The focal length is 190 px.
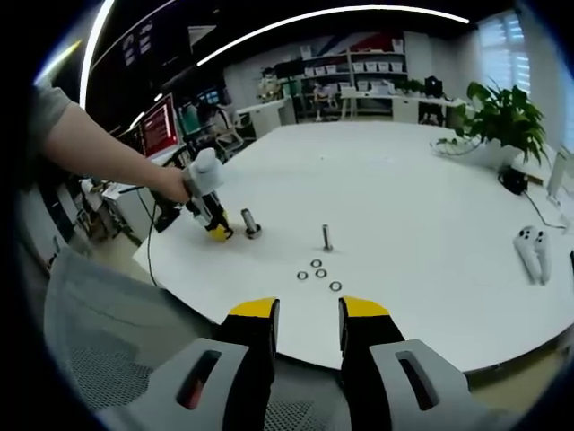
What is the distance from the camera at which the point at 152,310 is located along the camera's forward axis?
267mm

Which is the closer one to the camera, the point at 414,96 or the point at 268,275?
the point at 268,275

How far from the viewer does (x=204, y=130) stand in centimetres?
181.1

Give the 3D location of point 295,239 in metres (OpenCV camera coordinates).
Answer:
(-0.013, 0.048, 0.379)

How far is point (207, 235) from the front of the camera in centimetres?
44.3

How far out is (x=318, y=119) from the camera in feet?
12.563

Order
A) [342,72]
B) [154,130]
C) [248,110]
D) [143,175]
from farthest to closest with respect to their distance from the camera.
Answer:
[342,72]
[248,110]
[154,130]
[143,175]

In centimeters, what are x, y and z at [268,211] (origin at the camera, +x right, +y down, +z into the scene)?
(-8.3, -0.9, 46.9)

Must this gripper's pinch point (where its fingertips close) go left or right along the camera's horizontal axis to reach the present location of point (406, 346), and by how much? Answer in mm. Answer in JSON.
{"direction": "right", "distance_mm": 31}

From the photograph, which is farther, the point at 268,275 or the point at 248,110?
the point at 248,110

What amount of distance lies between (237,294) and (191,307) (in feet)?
0.339

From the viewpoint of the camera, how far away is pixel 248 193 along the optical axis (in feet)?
1.845

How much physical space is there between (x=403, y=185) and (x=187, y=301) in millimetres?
572

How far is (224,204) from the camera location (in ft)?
1.790

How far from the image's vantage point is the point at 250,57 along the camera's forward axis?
4194 millimetres

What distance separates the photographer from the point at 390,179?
48.3 cm

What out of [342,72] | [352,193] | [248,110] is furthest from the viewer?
[342,72]

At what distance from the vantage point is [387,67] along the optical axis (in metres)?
3.386

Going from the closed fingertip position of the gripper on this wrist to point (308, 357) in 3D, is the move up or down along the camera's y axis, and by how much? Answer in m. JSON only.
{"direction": "down", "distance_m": 0.132}

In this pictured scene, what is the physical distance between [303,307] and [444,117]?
426.0cm

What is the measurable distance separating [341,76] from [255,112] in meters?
2.734

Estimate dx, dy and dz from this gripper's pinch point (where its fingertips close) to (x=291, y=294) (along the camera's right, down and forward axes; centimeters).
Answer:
(-2.7, 7.1, 15.6)

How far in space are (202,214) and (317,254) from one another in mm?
235

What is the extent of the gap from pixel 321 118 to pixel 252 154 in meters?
3.621

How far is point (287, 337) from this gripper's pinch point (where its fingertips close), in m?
0.157

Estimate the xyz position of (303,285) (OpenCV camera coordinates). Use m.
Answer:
(0.002, 0.113, 0.294)

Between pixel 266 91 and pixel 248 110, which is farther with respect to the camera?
pixel 266 91
